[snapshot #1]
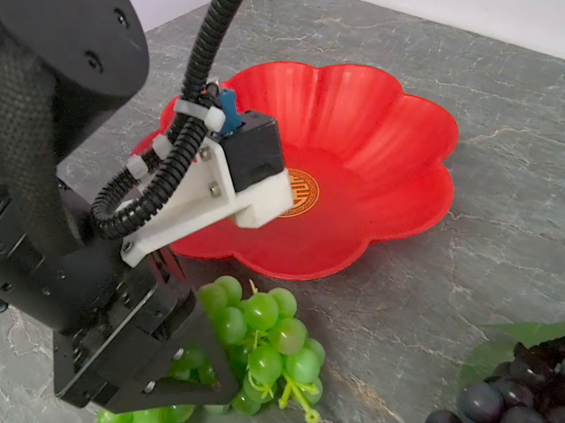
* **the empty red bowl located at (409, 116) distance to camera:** 380 mm
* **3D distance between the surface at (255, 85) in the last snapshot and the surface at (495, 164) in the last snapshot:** 223 mm
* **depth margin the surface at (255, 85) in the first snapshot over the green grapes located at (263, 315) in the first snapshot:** 207 mm
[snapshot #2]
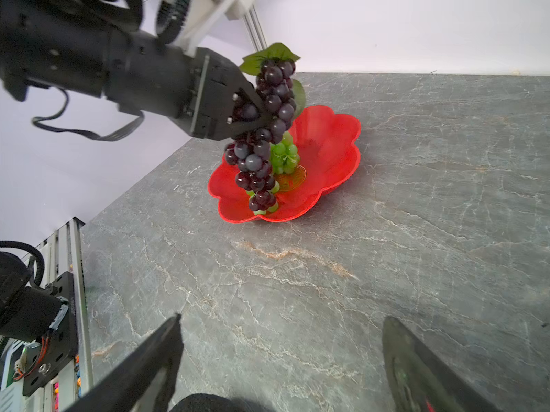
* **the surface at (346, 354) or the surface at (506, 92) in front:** The surface at (346, 354)
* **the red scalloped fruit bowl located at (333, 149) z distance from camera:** 377 mm
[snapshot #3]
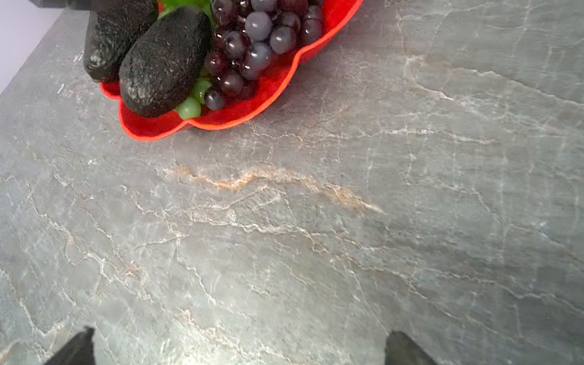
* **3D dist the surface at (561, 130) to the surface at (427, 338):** 122 mm
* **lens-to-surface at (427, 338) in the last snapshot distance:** 183 mm
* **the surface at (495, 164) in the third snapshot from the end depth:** 401 mm
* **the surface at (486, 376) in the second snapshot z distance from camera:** 175 mm
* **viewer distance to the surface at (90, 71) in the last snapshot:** 255 mm
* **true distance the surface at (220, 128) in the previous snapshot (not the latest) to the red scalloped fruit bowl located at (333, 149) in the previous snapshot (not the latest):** 225 mm
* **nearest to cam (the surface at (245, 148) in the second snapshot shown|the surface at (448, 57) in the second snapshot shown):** The surface at (245, 148) in the second snapshot shown
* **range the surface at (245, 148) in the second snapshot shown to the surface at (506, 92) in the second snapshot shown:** 401 mm
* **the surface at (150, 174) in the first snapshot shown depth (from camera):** 188 mm
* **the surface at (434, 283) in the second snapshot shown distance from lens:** 224 mm
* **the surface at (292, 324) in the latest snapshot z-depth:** 206 mm
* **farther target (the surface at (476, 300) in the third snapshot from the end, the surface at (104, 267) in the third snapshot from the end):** The surface at (476, 300) in the third snapshot from the end
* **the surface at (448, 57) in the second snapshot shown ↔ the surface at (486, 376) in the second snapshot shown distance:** 478 mm
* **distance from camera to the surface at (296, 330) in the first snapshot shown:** 232 mm
